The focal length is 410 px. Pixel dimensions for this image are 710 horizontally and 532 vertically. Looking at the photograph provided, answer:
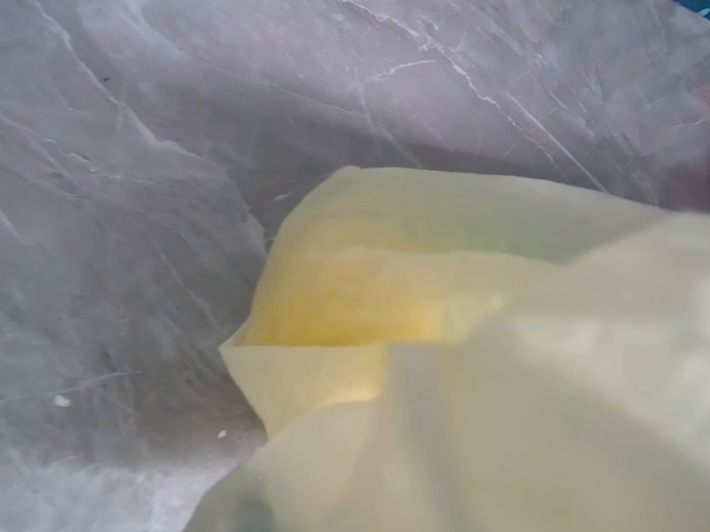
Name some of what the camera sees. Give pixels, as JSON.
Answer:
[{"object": "bag", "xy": [534, 411]}]

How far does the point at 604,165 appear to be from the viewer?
1.209 ft

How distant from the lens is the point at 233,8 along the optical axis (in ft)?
0.78

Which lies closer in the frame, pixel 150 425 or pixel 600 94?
pixel 150 425

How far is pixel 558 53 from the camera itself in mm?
379

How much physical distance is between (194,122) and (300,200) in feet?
0.23

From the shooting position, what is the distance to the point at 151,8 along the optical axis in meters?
0.21

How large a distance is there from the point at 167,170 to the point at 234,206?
0.04 meters

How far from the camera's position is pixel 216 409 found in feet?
0.60

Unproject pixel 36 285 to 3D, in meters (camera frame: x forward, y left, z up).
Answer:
(0.155, 0.138, -0.008)

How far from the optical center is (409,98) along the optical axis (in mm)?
288

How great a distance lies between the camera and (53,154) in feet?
0.56

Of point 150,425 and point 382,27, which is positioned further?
point 382,27

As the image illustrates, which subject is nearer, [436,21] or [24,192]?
[24,192]

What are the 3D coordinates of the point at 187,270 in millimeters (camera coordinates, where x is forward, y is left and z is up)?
(189, 82, -2)

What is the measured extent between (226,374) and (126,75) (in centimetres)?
15.3

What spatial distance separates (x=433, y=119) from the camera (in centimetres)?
29.3

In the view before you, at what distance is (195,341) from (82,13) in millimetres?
170
